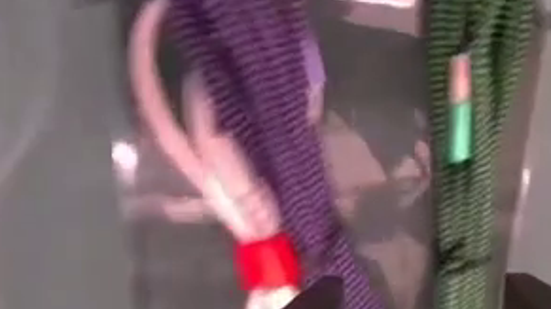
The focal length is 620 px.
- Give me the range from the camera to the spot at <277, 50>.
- approx. 153 millimetres
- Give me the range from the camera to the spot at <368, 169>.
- approx. 179 millimetres
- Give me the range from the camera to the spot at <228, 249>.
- approx. 188 millimetres
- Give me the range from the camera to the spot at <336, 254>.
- approx. 172 millimetres
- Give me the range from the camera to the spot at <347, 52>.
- approx. 171 millimetres
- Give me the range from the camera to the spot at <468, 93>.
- approx. 159 millimetres
